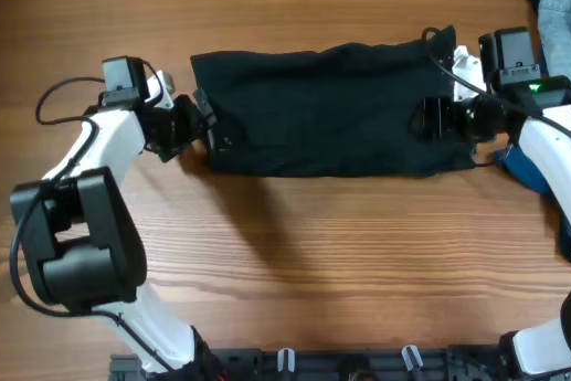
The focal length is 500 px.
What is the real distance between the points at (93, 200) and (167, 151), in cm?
38.3
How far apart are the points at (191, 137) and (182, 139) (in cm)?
1.6
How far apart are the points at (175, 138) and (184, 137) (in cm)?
2.3
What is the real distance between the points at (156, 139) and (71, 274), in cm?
33.3
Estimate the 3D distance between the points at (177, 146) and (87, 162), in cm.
32.8
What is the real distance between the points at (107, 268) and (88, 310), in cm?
7.4
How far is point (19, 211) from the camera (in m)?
0.471
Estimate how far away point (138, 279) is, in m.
0.500
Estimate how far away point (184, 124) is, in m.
0.828
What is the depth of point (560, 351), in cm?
56.6
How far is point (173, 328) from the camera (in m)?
0.647
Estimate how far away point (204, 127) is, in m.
0.830
